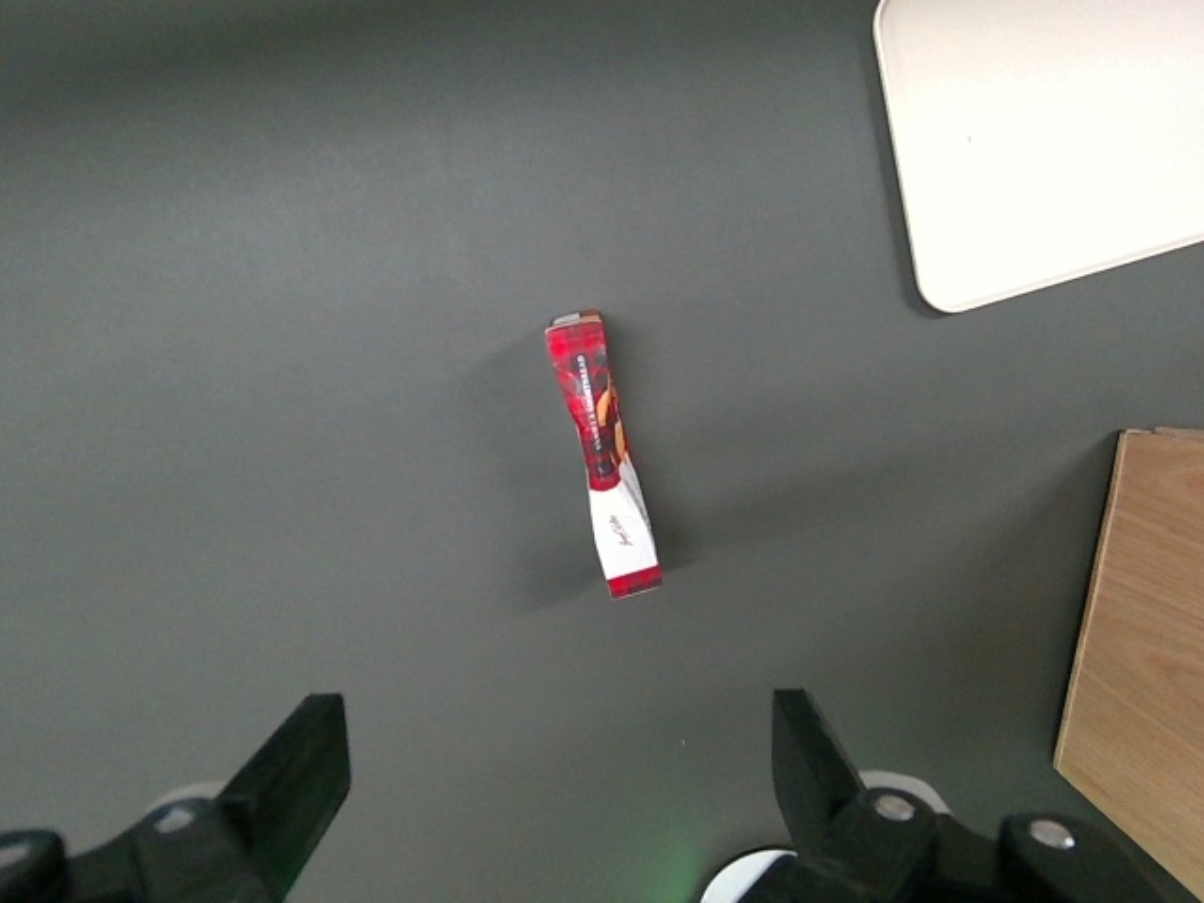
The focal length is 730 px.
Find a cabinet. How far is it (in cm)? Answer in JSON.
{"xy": [1139, 638], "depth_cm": 65.7}
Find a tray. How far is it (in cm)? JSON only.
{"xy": [1035, 153], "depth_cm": 60.1}
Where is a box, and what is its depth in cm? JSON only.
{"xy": [604, 454], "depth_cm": 52.9}
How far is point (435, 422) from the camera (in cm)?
62.0
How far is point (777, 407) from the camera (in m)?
0.64
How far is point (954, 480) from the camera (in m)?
0.67
